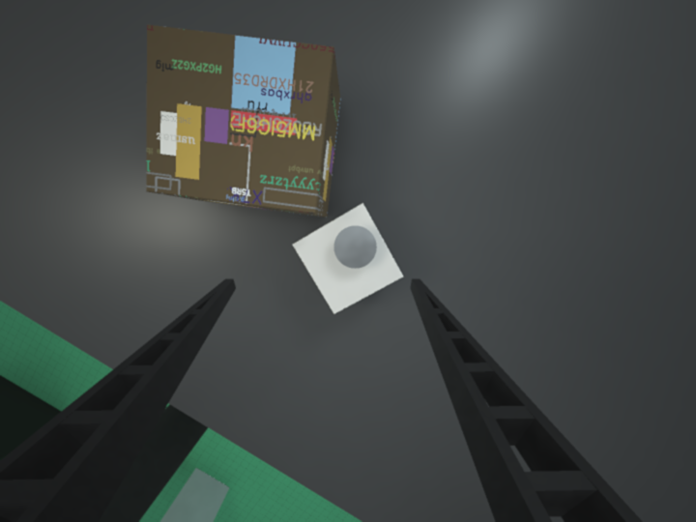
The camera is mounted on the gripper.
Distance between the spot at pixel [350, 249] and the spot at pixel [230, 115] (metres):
0.122 m
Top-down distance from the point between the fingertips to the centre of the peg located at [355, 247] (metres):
0.019 m
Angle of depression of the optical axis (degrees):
81 degrees
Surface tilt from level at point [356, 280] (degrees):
0 degrees
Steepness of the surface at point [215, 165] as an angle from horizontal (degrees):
0 degrees
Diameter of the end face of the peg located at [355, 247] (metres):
0.033 m
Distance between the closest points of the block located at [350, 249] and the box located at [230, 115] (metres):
0.008 m
